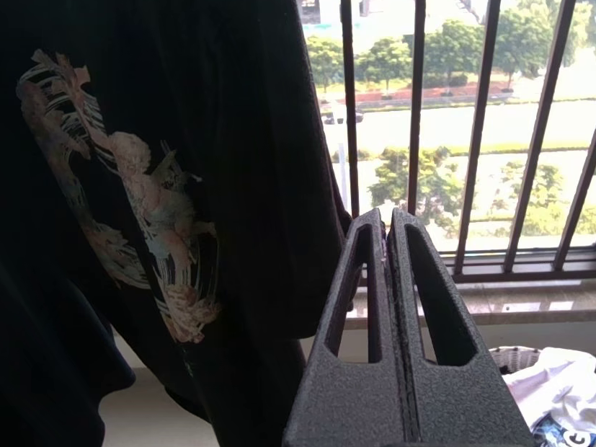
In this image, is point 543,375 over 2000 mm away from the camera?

no

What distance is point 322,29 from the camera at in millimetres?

approx. 848 mm

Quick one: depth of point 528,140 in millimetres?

approx. 954 mm

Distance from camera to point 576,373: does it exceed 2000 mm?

no

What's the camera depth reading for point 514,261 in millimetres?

approx. 1158 mm

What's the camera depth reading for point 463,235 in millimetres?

approx. 1078 mm

